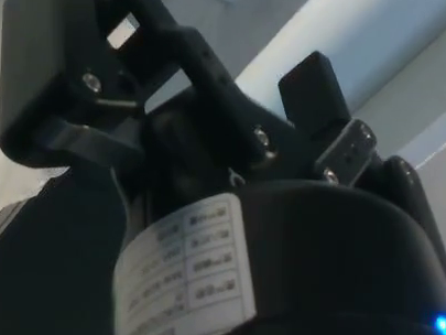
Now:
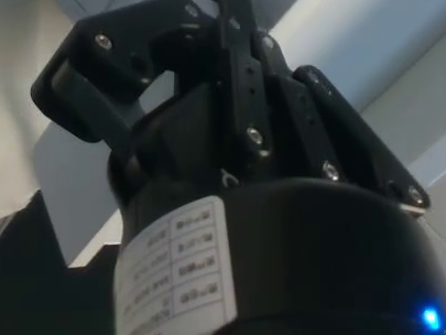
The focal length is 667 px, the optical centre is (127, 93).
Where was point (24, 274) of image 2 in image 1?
[32, 261]
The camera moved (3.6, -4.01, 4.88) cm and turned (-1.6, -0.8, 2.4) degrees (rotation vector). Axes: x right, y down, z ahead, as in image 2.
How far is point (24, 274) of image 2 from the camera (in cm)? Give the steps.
Match in image 1: (32, 261)
Lens distortion: small
Corrected for the turn = (32, 261) rotated by (1.6, 0.8, -2.4) degrees = (49, 245)
Shift in y = 245 - 274 = -29 px
Pixels from centre = 245 - 93 = 152 px
Depth = (focal length × move down - pixels from centre × move ahead) / shift = (667 × (-4.01) - 152 × 4.88) / (-29) = (-2674.67 - 741.76) / (-29) = -3416.43 / (-29) = 117.8 cm
